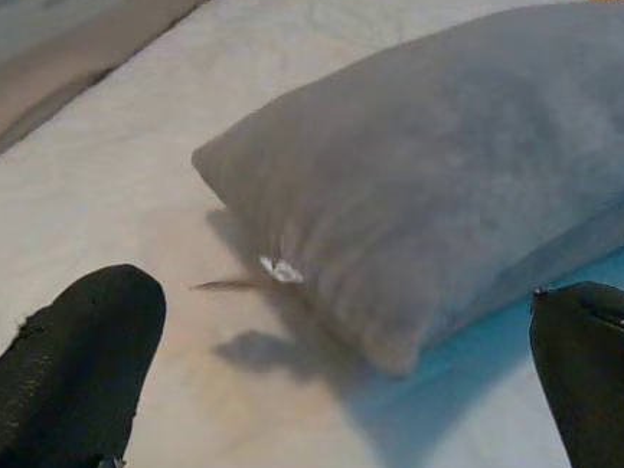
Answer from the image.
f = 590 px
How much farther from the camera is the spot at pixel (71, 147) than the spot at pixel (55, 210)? 106mm
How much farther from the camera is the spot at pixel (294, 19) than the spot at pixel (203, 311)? 566mm
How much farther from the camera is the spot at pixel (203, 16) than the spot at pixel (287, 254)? 735mm
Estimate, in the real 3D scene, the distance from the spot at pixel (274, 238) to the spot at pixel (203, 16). 833mm
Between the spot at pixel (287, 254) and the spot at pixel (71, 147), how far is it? 442mm
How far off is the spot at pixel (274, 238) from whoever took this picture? 320mm
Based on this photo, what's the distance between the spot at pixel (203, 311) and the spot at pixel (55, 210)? 222mm
